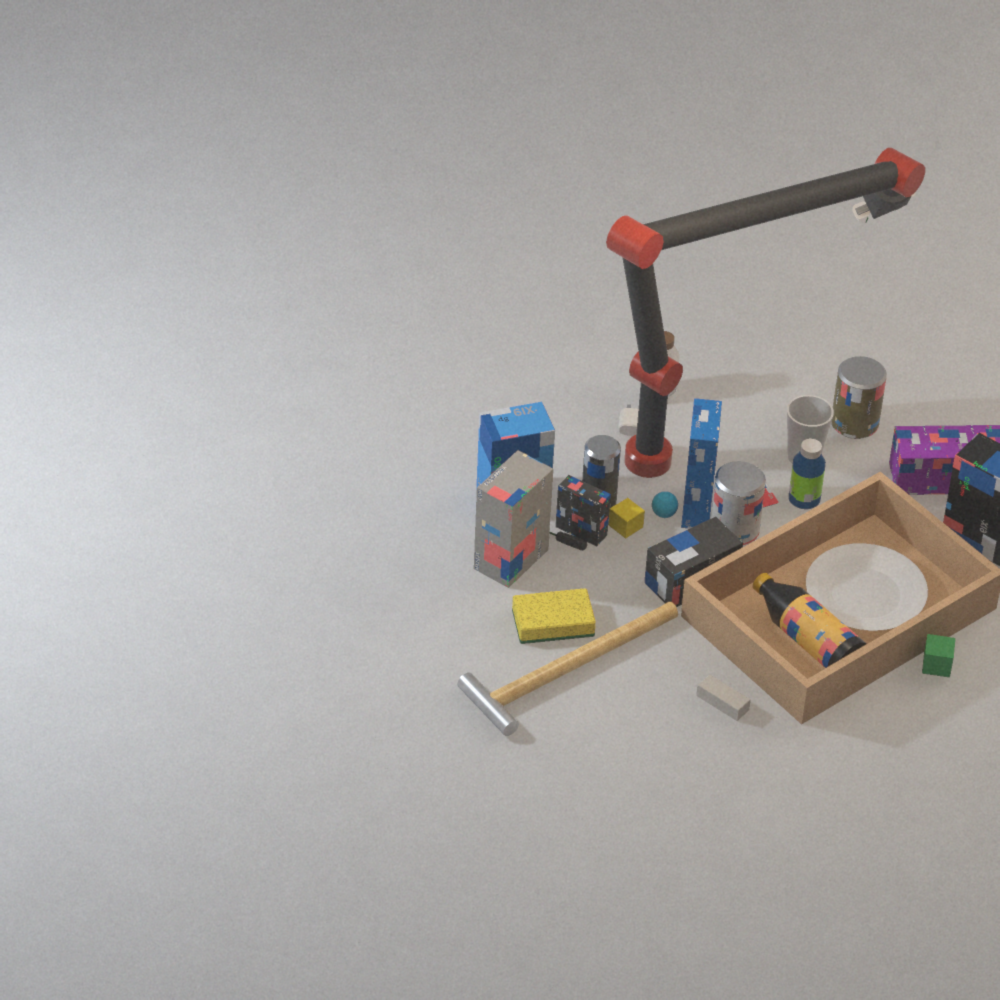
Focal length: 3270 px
Range to the plate @ (867, 586)? Relative to the camera, the plate @ (867, 586) sits at a depth of 4.75 metres.
As seen in the photo, which lies farther from the camera: the block @ (723, 697) or the surface at (780, 146)? Of the two, the block @ (723, 697) and the surface at (780, 146), the farther is the surface at (780, 146).
Any idea how far the hammer @ (557, 668) is from the sponge @ (553, 616)? The estimated distance from the sponge @ (553, 616) to the hammer @ (557, 668) is 0.09 metres.
Tell me how far into the scene the sponge @ (553, 616) sits, measured from the camera. In camera coordinates, the sponge @ (553, 616) has a depth of 4.66 metres.
